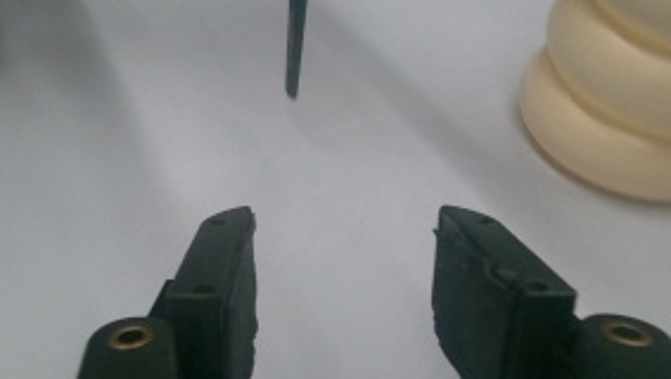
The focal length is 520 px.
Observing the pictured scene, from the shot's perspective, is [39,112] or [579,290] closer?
[579,290]

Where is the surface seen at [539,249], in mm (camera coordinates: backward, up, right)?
(-210, -24, 81)

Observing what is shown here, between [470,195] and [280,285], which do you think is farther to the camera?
[470,195]

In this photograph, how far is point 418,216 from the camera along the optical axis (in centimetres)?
21.5

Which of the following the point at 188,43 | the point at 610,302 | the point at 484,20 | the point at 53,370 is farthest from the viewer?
the point at 484,20

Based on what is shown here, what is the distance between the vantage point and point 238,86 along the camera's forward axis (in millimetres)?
261

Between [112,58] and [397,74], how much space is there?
15.0 centimetres

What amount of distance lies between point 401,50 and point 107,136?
0.16 m

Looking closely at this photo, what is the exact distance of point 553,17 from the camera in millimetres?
228

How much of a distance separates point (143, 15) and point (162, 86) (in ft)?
0.23

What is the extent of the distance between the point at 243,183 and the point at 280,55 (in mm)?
95

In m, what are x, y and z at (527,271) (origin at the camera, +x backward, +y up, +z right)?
(-0.078, -0.012, 0.028)

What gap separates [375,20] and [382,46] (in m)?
0.03

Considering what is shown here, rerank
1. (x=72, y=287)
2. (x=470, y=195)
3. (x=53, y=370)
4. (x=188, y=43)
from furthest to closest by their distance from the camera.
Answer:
1. (x=188, y=43)
2. (x=470, y=195)
3. (x=72, y=287)
4. (x=53, y=370)

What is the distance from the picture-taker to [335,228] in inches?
8.13

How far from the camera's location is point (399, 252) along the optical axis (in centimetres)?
20.2

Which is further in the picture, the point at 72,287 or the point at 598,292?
the point at 598,292

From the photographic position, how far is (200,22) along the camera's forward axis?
29.7 centimetres

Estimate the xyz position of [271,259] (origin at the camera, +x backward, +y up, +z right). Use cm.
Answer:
(-19.3, -2.7, -2.5)

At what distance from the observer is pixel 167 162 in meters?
0.22

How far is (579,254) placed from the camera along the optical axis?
8.26 inches

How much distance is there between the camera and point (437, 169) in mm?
235

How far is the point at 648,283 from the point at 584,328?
16.0 centimetres
